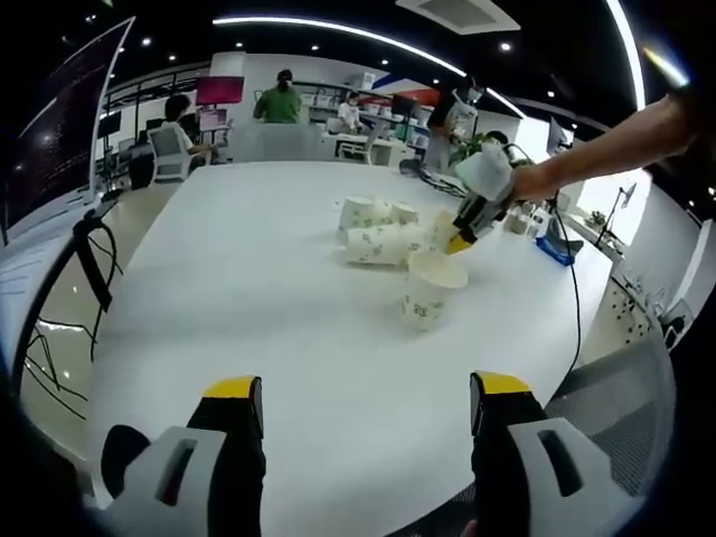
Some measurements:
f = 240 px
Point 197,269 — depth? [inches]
12.2 inches
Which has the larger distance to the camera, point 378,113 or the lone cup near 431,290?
Point 378,113
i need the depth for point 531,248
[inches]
26.0 inches
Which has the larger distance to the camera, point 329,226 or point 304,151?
Point 304,151
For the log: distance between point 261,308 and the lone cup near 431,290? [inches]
8.1 inches
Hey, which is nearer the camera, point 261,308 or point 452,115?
Point 261,308
